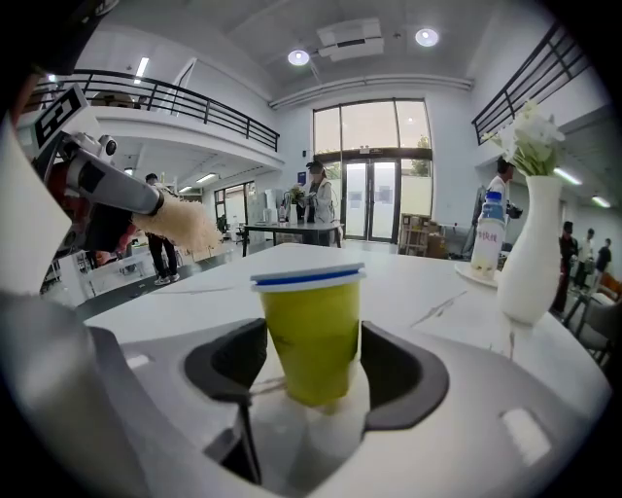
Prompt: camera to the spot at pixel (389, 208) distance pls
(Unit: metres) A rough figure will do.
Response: 3.8

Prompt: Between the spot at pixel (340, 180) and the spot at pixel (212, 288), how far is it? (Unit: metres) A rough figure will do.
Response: 4.5

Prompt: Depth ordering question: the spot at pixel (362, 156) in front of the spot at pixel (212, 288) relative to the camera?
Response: no

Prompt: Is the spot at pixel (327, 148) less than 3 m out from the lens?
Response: no

